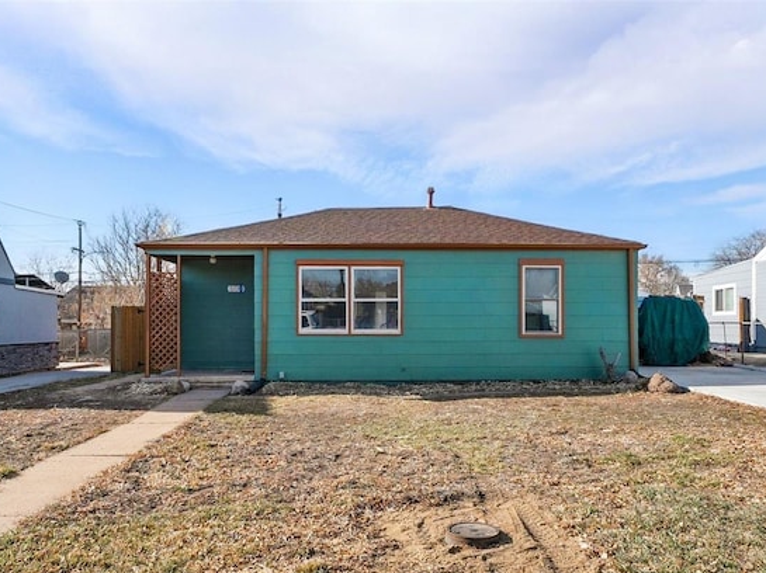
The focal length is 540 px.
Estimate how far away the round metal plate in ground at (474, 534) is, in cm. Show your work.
Edge pixels: (446, 531), (502, 537)
Physical size ≈ 33.0 cm
Apparent size = √((502 - 446)² + (537 - 531)²) = 56 px
Distance from the camera = focal length × physical size / apparent size = 540 × 33.0 / 56 = 318.2 cm
